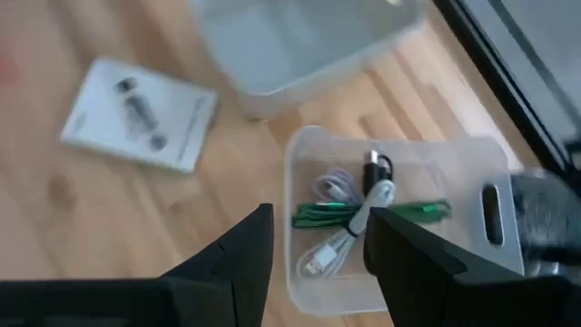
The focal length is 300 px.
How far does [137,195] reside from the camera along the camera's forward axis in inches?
10.65

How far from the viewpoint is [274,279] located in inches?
11.00

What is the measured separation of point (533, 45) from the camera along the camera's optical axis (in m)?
0.391

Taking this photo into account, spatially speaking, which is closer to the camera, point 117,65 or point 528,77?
point 117,65

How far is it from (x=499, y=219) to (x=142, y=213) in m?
0.355

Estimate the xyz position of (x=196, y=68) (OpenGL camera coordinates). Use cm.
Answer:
(-10.2, 10.0, -30.4)

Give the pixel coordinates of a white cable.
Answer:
[338,247]

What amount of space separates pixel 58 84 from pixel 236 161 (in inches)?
7.15

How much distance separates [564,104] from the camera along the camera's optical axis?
36.2 centimetres

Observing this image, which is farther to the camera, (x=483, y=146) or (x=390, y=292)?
(x=483, y=146)

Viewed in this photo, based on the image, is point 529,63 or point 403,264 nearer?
point 403,264

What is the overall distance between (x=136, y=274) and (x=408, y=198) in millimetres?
276

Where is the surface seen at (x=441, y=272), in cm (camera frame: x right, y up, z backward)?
(3.0, -2.2, -6.0)

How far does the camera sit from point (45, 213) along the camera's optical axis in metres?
0.254

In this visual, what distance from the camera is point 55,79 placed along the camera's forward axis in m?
0.276

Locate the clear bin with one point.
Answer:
(445, 173)

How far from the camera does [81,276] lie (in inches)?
9.84

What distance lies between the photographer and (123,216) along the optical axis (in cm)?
26.5

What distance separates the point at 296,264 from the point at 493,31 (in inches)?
15.05
